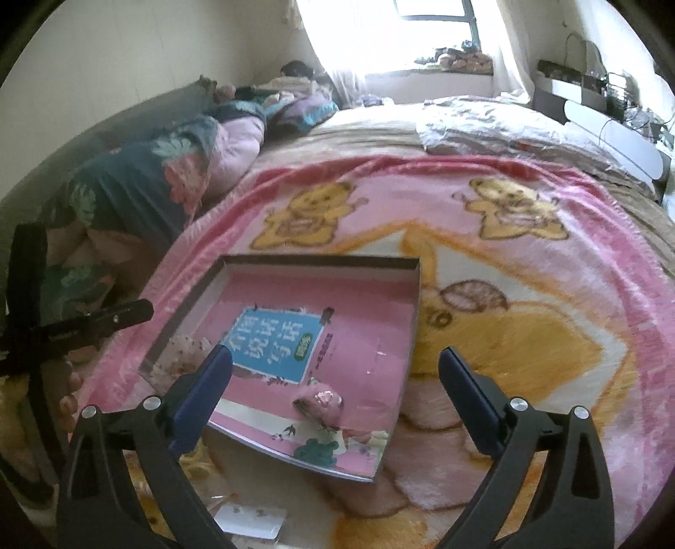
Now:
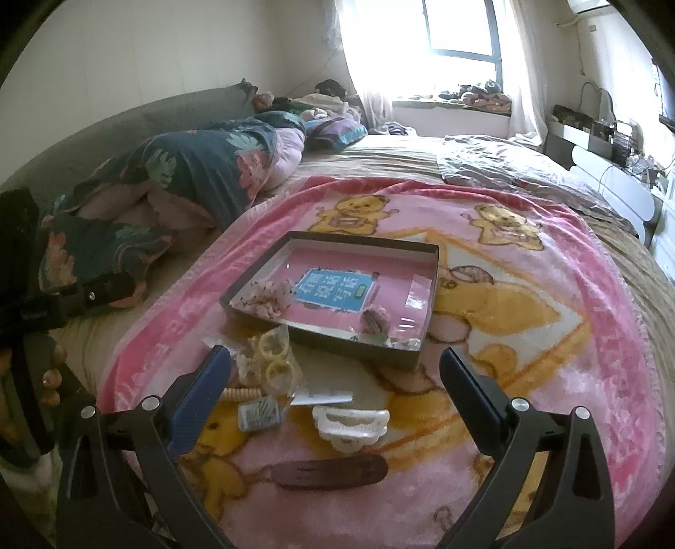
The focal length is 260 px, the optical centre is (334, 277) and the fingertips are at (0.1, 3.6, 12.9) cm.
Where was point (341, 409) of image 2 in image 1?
[265, 544]
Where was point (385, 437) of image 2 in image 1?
out of view
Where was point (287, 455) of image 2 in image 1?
out of view
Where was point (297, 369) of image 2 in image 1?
[217, 476]
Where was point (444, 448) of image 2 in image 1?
out of view
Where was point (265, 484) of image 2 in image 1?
out of view
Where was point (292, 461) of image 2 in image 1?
out of view
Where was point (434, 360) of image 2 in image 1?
[410, 461]
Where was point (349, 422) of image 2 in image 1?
out of view
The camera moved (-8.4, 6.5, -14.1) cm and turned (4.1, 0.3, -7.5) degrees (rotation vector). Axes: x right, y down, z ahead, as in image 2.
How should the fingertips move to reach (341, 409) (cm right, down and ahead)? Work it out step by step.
In image 1: (265, 544)
Lens distortion: too large to triangulate
Depth ≈ 23.3 cm
Right of the camera ≈ 0.7 cm
Down from the camera ≈ 13.1 cm
Offset = (right, down, depth) - fingertips = (0.7, 13.1, 23.3) - (0.1, 3.6, 12.9) = (0.6, 9.5, 10.4) cm
Is that point where the fingertips would close? no
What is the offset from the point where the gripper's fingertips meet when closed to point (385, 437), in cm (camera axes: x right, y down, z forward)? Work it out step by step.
In image 1: out of view, so can't triangulate
Depth ≈ 22.3 cm
Right of the camera ≈ 5.1 cm
Down from the camera ≈ 16.2 cm
Offset = (right, down, depth) - fingertips = (5.1, 16.2, 22.3) - (0.1, 3.6, 12.9) = (5.0, 12.6, 9.4) cm
Is that point where the fingertips would close? no
